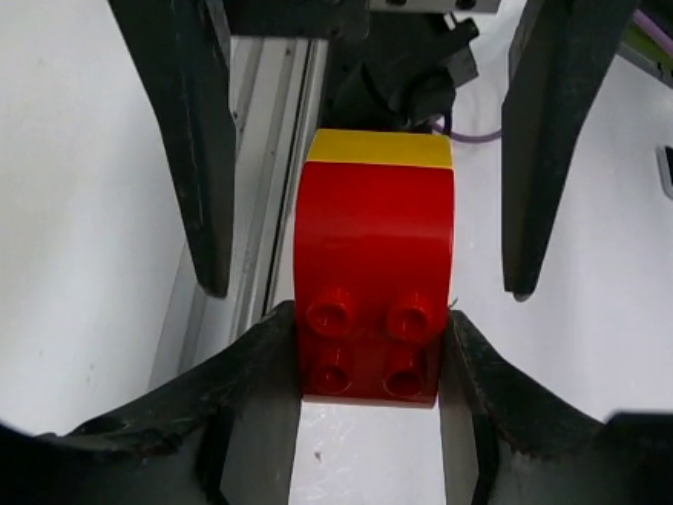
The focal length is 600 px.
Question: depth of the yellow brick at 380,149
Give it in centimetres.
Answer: 13.5 centimetres, roughly.

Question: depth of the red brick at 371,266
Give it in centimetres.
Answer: 12.4 centimetres, roughly.

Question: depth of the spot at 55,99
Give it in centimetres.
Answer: 41.3 centimetres, roughly.

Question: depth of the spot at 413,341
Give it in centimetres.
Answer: 12.8 centimetres, roughly.

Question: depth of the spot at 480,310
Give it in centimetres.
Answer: 51.2 centimetres, roughly.

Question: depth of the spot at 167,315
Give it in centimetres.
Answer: 39.2 centimetres, roughly.

